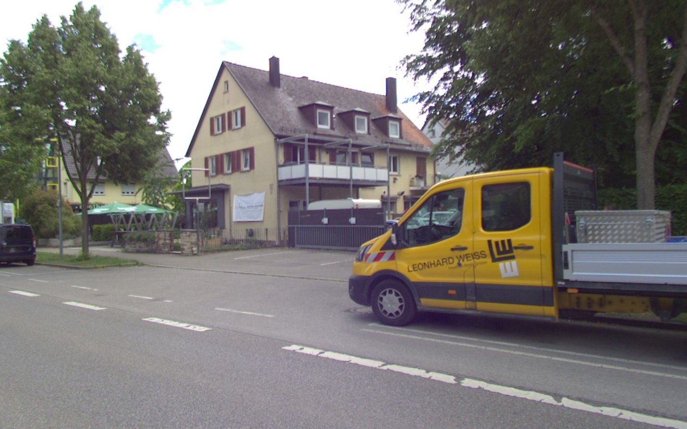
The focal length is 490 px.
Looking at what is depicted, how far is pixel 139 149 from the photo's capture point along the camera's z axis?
759 inches

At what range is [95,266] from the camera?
726 inches

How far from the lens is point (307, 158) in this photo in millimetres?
30457

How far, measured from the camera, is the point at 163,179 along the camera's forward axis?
2088 inches

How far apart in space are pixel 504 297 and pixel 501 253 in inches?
21.0

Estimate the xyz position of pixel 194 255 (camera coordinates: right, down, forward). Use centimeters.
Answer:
(-677, 183, 2183)

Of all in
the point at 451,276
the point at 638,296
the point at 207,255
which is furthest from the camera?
the point at 207,255

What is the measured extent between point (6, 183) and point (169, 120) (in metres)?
17.1

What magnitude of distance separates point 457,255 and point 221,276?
405 inches

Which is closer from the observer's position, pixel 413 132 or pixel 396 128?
pixel 396 128

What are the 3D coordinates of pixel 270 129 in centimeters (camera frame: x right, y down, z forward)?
(-426, -477, 2834)

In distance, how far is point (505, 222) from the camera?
6853 mm

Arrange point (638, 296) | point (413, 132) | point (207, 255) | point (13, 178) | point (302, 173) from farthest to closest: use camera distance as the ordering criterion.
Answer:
1. point (413, 132)
2. point (13, 178)
3. point (302, 173)
4. point (207, 255)
5. point (638, 296)

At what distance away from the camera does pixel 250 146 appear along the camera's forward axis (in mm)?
30158

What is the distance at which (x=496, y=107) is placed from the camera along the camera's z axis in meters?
15.4

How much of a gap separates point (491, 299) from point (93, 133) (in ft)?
52.2

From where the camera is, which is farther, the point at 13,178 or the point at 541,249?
the point at 13,178

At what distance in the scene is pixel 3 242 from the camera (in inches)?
737

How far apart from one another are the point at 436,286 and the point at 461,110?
9660mm

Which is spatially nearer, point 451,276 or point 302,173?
point 451,276

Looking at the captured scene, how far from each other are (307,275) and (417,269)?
8103 mm

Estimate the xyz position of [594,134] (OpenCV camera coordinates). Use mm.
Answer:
(5728, -1793, 12215)

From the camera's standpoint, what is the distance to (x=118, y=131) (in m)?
19.5
